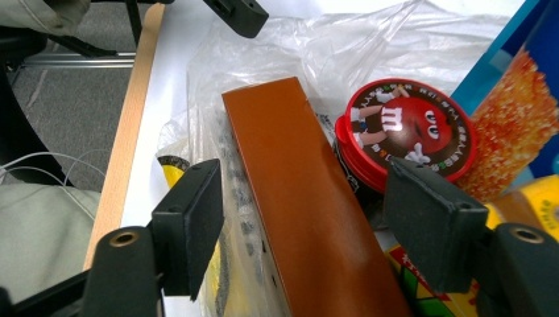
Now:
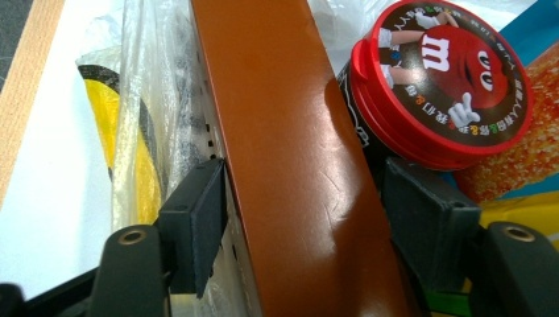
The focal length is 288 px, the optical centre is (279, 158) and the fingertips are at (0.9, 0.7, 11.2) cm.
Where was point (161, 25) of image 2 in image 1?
[206, 118]
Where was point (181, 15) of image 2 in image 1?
[218, 110]
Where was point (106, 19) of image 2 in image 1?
[172, 123]
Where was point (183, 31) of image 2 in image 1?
[220, 119]
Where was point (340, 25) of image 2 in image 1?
[328, 101]
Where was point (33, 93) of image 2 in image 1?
[125, 178]
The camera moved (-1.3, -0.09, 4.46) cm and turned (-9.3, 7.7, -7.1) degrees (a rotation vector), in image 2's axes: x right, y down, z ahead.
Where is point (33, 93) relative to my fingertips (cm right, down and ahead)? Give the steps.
Match in image 1: (125, 178)
Lens distortion: small
With the camera's turn undone = (125, 178) rotated by (9.3, -7.7, 7.1) degrees = (71, 107)
Disparity in x = 71 - 33 = 38 px
Pixels from centre = 71 - 279 = -208 px
Depth = (focal length × move right - pixels from centre × move ahead) / disparity = (288 × (-1.3) - (-208) × 4.46) / 38 = (-374.4 - (-927.68)) / 38 = 553.28 / 38 = 14.6 cm
Right of the camera ≈ -12.6 cm
Down from the camera ≈ -3.4 cm
Offset = (right, down, depth) - fingertips = (-12.6, -3.4, 14.6) - (0.9, 0.7, 11.2) = (-13.5, -4.1, 3.4) cm
Would closing now pinch that exact spot? no
